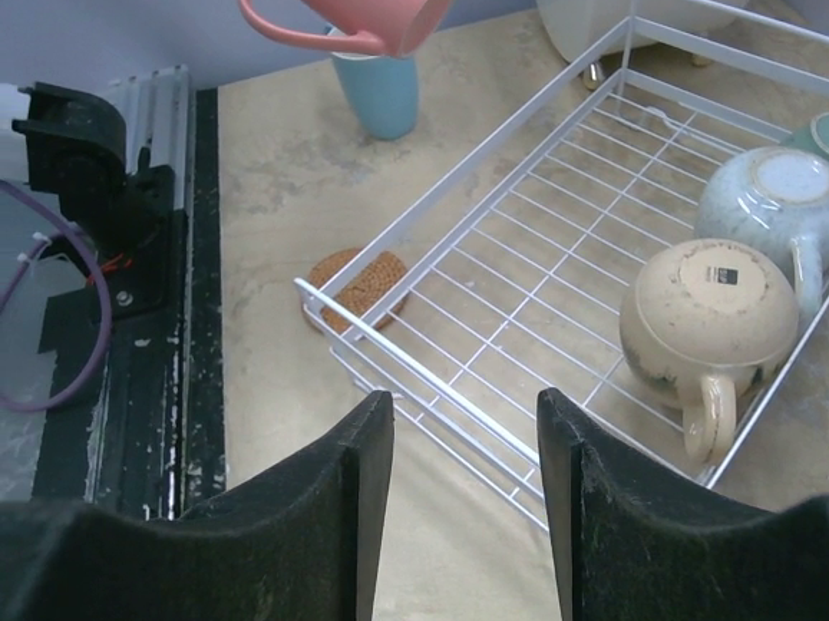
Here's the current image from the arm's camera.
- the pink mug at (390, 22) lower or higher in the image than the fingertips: Higher.
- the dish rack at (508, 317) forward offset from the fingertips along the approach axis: 21.7cm.
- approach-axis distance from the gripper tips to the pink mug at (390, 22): 26.7cm.
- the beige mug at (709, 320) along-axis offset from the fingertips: 11.8cm.
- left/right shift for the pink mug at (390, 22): Left by 4.4cm.
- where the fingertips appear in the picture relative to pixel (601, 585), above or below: Above.
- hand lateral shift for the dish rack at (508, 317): Right by 3.3cm.
